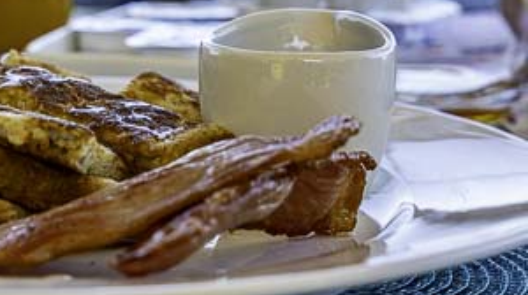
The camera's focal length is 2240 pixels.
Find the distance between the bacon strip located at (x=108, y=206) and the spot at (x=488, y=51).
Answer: ~45.2 centimeters.
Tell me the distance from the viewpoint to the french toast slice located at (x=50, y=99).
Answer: ~70.1 centimeters.
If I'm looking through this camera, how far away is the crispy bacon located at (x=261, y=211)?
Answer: ~61.4 centimeters.
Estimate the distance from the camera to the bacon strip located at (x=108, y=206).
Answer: ~61.1 centimeters.
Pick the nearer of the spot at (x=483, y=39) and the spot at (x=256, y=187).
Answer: The spot at (x=256, y=187).
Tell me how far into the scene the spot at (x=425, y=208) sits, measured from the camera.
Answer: ~67.4 centimeters.
